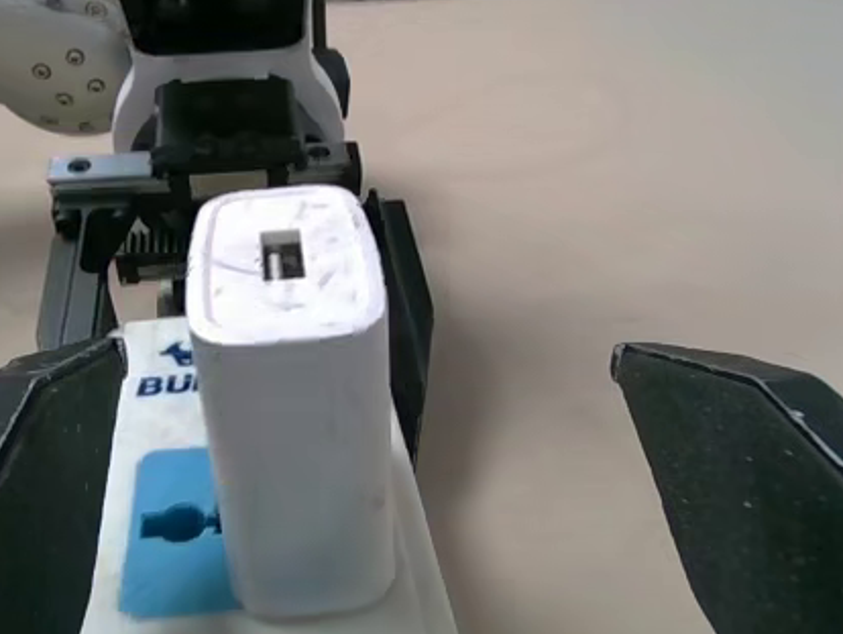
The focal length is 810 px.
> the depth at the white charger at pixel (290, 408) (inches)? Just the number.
4.1
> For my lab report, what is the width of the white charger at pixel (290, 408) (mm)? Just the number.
24
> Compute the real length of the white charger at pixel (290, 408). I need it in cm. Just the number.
6.3
